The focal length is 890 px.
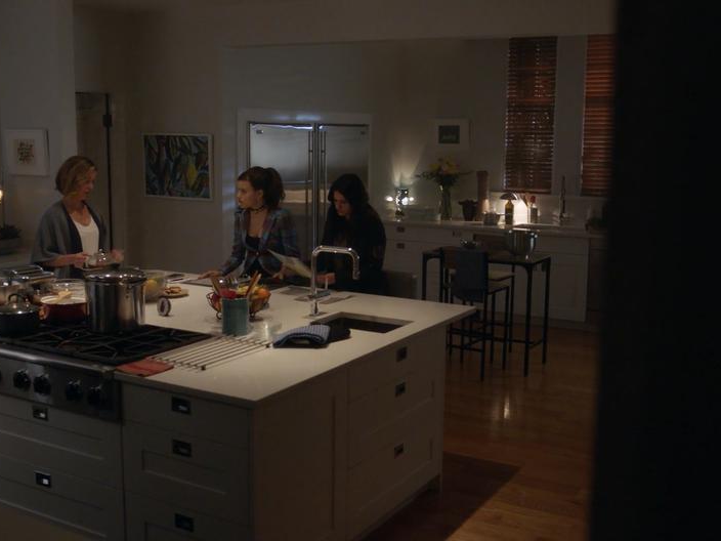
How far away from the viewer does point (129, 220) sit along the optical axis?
24.8 ft

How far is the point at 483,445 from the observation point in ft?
15.4

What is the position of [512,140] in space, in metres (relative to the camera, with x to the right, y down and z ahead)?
(1.47, -1.25, 8.52)

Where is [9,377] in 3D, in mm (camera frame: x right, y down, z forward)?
(-1276, 389, 3233)

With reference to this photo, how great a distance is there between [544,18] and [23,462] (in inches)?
166

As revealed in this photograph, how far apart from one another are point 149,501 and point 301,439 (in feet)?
1.82

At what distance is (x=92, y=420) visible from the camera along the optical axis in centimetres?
308

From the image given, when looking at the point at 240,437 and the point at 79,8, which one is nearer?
the point at 240,437

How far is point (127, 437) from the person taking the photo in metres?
3.01

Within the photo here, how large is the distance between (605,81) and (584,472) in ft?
15.4

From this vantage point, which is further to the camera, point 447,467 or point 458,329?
point 458,329

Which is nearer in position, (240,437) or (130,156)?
(240,437)

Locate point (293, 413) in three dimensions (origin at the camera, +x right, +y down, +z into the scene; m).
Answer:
(-0.22, 0.48, 2.97)

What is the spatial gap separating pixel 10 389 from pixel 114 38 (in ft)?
15.1

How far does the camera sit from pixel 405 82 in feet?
29.7

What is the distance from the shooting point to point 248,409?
2731 mm

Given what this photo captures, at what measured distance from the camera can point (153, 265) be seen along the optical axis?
754cm

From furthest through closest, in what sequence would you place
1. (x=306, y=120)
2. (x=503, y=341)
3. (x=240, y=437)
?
(x=306, y=120)
(x=503, y=341)
(x=240, y=437)

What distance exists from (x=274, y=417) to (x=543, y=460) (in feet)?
6.77

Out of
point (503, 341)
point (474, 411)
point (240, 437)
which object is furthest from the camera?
point (503, 341)

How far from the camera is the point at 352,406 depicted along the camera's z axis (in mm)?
3327

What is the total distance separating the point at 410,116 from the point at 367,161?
95cm

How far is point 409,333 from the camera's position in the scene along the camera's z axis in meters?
3.64
